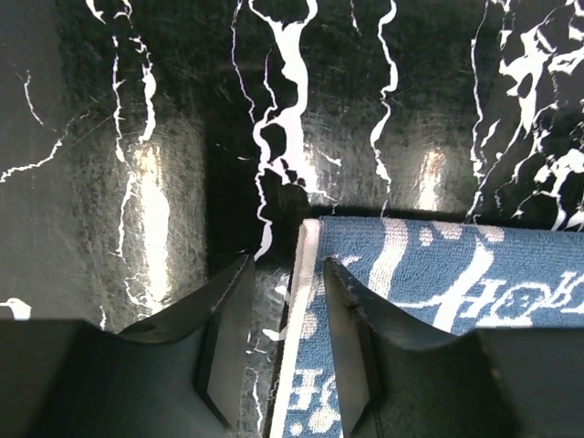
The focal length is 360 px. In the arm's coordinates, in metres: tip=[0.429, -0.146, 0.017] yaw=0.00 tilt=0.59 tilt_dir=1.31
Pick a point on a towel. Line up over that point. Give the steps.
Towel: pixel (461, 277)
Going straight down, the gripper lands at: (286, 262)
Offset right in the picture ~ 0.078 m
Offset up in the picture ~ -0.008 m
Picture right, in the arm's axes = (cos(yaw), sin(yaw)) = (cos(0.00), sin(0.00)) = (1.000, 0.000)
Picture up, in the arm's axes = (-sin(yaw), cos(yaw)) = (0.000, 1.000)
Move = offset right * picture right + offset up * picture up = 0.078 * (1.000, 0.000) + (-0.008) * (0.000, 1.000) = (0.078, -0.008) m
Target = tip + move = (0.429, -0.146) + (0.078, -0.008) = (0.507, -0.154) m
Distance to move = sqrt(0.078**2 + (-0.008)**2) = 0.078 m
Already lined up (within 0.02 m)? 0.078 >= 0.02, so no
